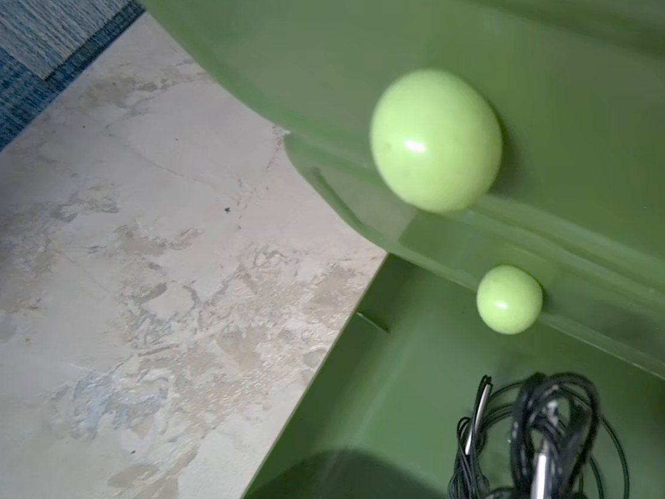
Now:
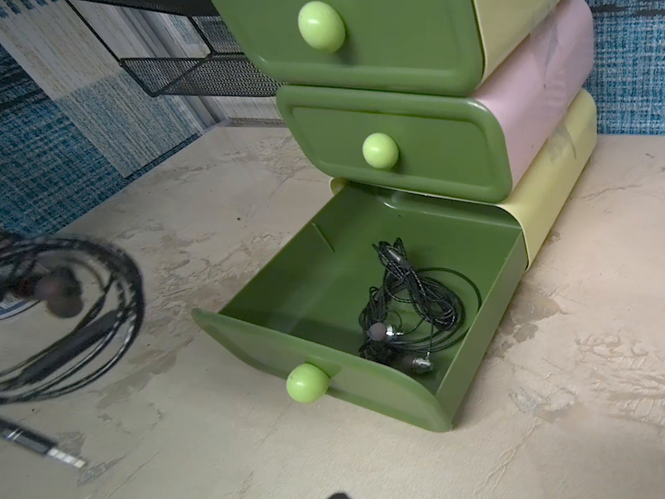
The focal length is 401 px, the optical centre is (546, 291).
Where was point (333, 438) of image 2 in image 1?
out of view
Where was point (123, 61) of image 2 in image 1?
out of view
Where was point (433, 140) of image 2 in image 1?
[634, 320]
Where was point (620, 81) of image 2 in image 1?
out of view
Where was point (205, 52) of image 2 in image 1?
out of view
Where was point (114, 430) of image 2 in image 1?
out of view
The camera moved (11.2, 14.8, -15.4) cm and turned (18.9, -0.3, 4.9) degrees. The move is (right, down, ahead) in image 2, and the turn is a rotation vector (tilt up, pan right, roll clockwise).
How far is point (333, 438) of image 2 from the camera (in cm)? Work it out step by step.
In image 1: out of view, so can't triangulate
Depth by eye ~ 28.1 cm
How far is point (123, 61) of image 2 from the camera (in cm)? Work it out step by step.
In image 1: out of view, so can't triangulate
Depth by eye ~ 51.6 cm
